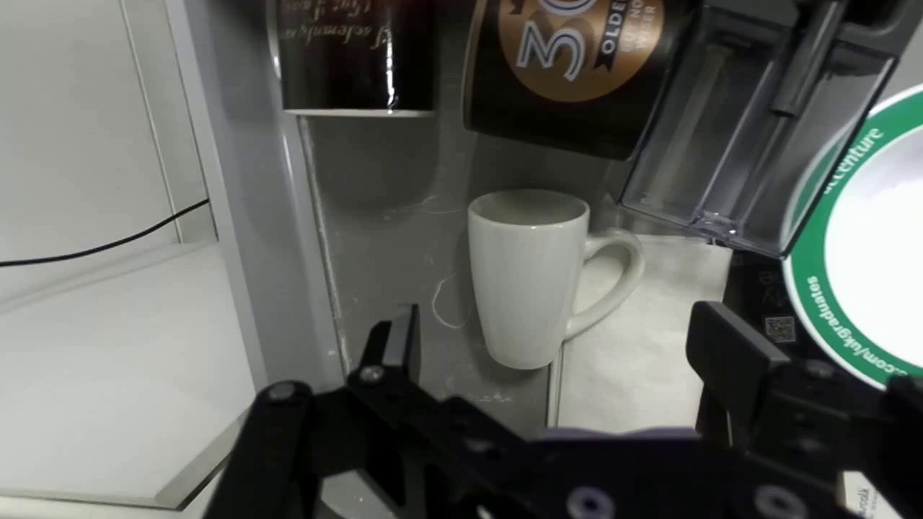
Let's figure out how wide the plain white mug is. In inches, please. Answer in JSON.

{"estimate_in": 4.0}

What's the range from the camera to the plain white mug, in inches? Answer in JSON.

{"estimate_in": 10.5}

